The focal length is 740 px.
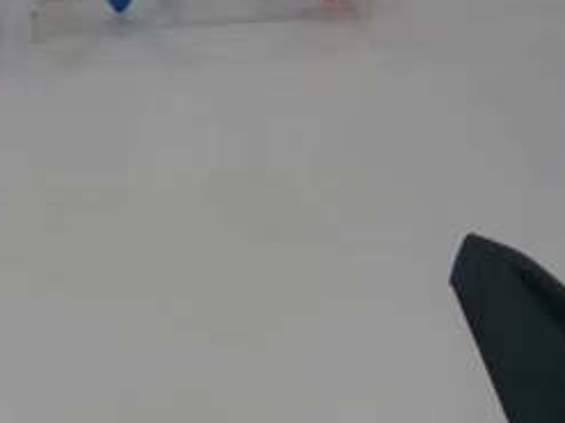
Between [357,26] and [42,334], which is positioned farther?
[357,26]

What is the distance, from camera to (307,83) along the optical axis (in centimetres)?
47.4

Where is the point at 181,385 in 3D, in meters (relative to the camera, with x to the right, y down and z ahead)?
(-0.037, 0.066, 0.274)

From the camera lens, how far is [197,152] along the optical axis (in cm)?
40.4

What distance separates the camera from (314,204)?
376mm

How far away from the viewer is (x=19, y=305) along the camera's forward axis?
0.298 meters

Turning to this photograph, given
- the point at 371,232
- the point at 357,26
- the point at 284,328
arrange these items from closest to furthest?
1. the point at 284,328
2. the point at 371,232
3. the point at 357,26

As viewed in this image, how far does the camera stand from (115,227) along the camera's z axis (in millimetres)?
347

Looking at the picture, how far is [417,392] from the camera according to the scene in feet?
0.939

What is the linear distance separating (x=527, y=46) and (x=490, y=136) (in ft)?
0.386

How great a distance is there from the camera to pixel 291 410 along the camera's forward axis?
27.2cm

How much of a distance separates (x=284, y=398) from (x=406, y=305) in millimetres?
75

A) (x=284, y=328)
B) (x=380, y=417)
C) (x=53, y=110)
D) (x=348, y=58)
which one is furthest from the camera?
(x=348, y=58)

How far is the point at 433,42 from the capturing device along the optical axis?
52.9cm

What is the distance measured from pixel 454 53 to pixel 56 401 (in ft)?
1.174

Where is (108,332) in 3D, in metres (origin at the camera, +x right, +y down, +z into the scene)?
(-0.070, 0.049, 0.292)

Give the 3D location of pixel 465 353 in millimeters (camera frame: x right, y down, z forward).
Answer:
(68, 55, 304)

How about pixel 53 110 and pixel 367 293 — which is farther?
pixel 53 110

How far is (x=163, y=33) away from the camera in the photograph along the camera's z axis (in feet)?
1.704

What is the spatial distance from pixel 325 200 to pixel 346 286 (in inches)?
2.45

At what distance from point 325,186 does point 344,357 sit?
0.380 ft

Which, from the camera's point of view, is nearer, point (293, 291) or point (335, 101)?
point (293, 291)

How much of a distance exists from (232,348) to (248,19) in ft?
1.025
